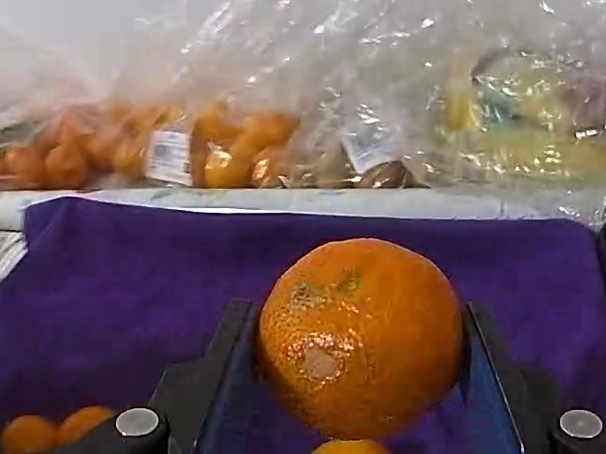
The real-world width of the large orange mandarin near (x=360, y=343) is close to 40 mm.
The distance from the camera to the large orange mandarin near (x=360, y=343) is 97 mm.
